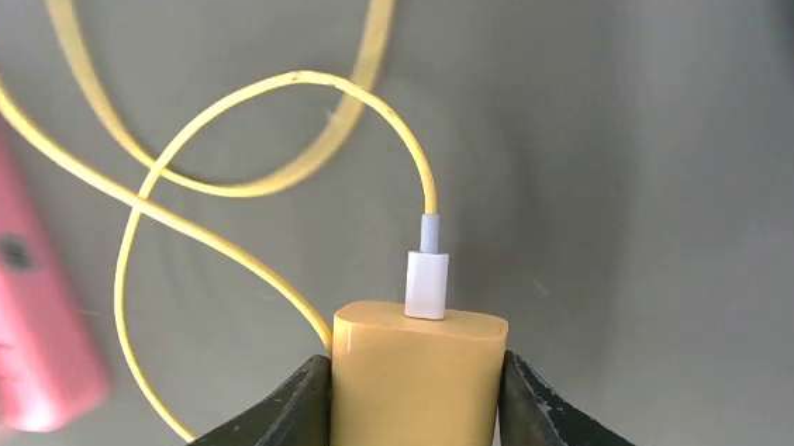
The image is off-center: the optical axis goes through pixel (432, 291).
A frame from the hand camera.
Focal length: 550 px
### Describe the pink power strip's position with the gripper's fingertips as the reference point: three values x, y, z in mm, camera axes x right, y down, z forward.
(-157, 12, 78)

### Taking the camera as the origin, where is the plug? Express it as x, y, z in mm along x right, y down, z forward.
(-4, 17, 130)

